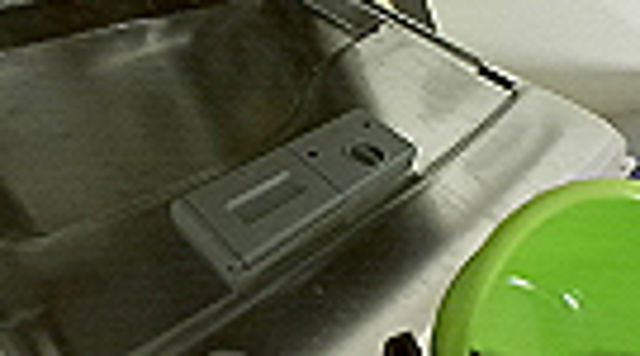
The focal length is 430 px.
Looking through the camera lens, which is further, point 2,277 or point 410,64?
point 410,64

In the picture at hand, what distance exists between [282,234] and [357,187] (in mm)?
74

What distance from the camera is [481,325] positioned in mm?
140

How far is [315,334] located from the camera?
0.250 m

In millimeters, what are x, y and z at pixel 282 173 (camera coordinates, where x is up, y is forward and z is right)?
(4, 330, -29)

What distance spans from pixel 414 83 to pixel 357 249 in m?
0.256

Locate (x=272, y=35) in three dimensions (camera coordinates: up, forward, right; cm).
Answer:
(18.5, 55.7, -6.1)

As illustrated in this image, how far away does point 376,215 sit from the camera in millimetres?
322

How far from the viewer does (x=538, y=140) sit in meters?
0.403

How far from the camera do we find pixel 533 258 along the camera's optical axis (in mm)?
160

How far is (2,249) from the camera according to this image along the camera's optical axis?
28.7 cm

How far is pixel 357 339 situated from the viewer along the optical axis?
0.817 feet

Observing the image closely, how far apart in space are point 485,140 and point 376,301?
8.34 inches

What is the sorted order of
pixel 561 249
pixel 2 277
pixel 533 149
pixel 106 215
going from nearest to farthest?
pixel 561 249, pixel 2 277, pixel 106 215, pixel 533 149

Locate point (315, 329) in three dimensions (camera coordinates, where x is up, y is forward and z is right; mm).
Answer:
(-88, 252, -2)

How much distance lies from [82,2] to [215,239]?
405 mm

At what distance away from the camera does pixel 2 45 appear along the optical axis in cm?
45.7

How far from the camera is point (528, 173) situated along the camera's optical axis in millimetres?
371

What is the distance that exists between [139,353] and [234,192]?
0.116m

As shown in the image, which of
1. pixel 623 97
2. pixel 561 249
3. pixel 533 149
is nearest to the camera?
pixel 561 249

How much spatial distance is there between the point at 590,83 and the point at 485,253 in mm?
924

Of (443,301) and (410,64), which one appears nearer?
(443,301)
